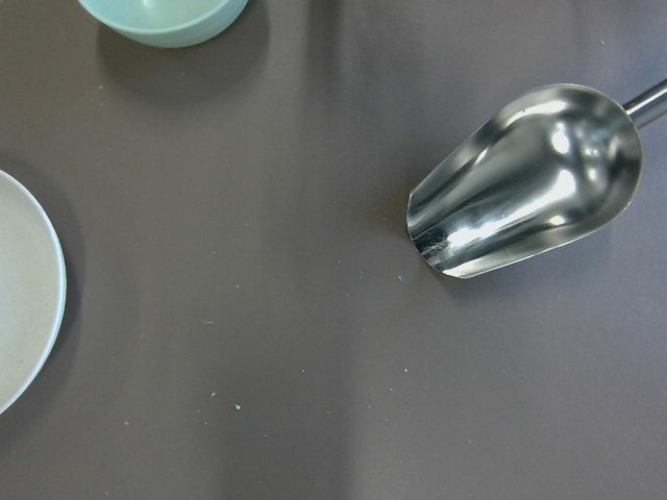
[request] What's the distance to the metal scoop near <526, 182> from the camera position, in cm? Reply in plain English.
[reply] 31.4 cm, roughly.
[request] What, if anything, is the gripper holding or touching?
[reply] No gripper is visible in the photograph, and nothing is seen being held.
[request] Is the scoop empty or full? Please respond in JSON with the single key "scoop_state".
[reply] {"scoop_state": "empty"}
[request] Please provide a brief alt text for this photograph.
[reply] Tabletop with a scoop and two partly visible dishes
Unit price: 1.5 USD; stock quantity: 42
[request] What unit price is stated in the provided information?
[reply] The stated unit price is 1.5 USD.
